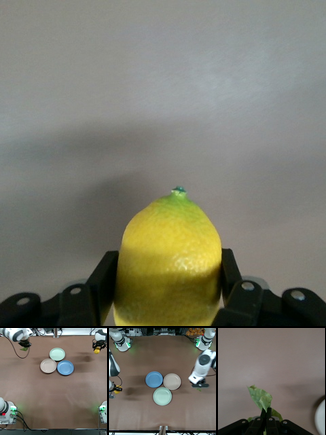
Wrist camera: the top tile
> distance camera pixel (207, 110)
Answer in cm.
The depth is 26.7 centimetres.
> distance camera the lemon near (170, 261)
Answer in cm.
The depth is 12.1 centimetres.
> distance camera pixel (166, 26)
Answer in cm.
The depth is 25.2 centimetres.
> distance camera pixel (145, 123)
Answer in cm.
The depth is 27.0 centimetres.
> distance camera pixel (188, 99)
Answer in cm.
The depth is 26.5 centimetres.
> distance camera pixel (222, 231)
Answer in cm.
The depth is 29.2 centimetres.
